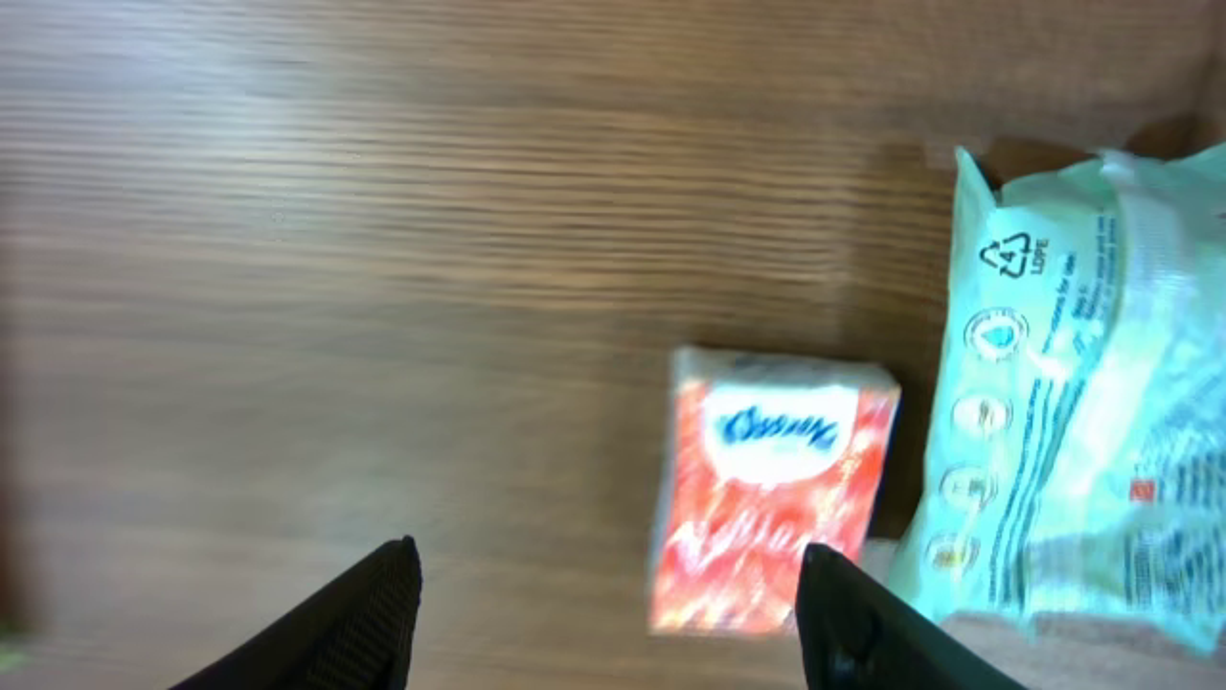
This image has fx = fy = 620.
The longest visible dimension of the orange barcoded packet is 7.4 cm.
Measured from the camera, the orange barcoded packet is 14.7 cm away.
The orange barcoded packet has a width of 5.2 cm.
